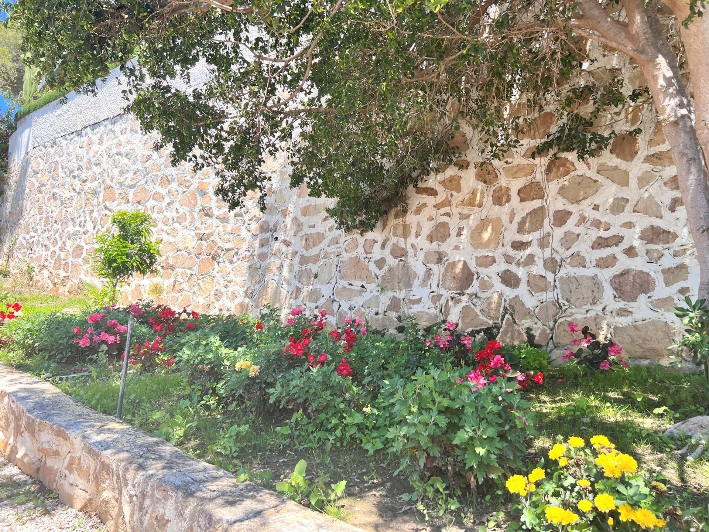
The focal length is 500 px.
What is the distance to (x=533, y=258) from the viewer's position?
4043 millimetres

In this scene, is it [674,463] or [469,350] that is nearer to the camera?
[674,463]

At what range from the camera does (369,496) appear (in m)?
2.16

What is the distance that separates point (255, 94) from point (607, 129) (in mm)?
2806

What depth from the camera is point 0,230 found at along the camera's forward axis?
37.0 ft

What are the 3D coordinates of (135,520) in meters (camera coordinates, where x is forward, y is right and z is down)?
(2.01, -0.89, 1.03)

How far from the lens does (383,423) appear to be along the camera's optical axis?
8.17 ft

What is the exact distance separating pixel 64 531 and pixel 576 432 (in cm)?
247

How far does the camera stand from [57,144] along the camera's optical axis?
9.71 metres

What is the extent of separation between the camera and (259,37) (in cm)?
395

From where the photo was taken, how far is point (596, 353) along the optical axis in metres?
3.44

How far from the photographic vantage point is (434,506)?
2.05 m

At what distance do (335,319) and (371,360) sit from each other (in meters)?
2.23

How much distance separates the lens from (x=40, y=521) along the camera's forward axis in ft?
7.66

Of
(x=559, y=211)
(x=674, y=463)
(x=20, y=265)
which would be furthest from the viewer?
(x=20, y=265)

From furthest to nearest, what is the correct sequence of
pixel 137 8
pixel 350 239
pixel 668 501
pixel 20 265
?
pixel 20 265
pixel 350 239
pixel 137 8
pixel 668 501

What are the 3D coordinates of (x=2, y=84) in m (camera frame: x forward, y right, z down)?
(14.58, -10.32, -5.30)

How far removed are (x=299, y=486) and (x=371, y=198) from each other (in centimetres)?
332

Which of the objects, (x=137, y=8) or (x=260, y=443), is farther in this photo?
(x=137, y=8)

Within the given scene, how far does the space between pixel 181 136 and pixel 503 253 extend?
9.55 feet

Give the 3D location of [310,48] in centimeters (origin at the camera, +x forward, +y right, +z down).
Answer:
(346, -31, -151)

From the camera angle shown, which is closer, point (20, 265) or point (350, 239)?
point (350, 239)

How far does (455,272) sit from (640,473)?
274cm
